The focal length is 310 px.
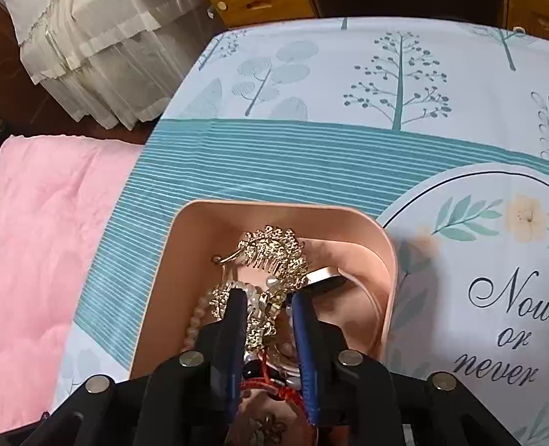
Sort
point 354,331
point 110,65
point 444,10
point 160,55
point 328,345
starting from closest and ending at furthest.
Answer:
point 328,345
point 354,331
point 444,10
point 160,55
point 110,65

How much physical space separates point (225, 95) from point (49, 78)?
6.051 ft

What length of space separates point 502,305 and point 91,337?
31.3 centimetres

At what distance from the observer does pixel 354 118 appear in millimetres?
214

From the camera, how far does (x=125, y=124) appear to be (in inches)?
55.78

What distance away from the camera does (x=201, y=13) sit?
866mm

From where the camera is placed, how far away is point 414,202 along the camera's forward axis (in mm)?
174

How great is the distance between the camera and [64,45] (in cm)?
99.1

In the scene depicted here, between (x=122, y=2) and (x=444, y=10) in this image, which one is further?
(x=122, y=2)

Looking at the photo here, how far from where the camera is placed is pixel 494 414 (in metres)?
0.108

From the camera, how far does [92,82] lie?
3.942 ft

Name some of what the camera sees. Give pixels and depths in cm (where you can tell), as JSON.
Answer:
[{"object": "pink tray", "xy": [386, 277]}, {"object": "tree-print tablecloth", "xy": [406, 90], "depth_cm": 20.6}]

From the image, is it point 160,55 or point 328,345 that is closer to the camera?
point 328,345

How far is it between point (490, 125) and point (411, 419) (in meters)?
0.197

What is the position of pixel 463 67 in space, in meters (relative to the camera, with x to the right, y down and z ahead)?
(0.156, -0.128, 0.196)

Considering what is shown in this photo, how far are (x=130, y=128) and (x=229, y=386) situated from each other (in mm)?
1637

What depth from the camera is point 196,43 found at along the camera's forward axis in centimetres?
92.3

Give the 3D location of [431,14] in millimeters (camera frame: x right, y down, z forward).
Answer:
(384, -506, 552)
